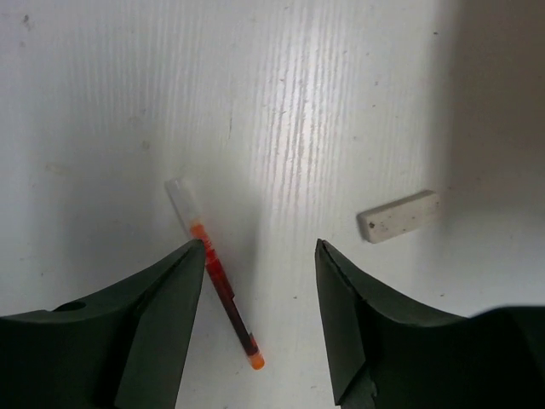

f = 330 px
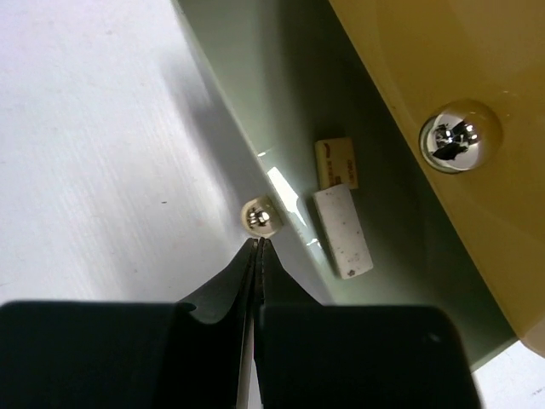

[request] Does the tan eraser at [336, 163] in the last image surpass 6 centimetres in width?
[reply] No
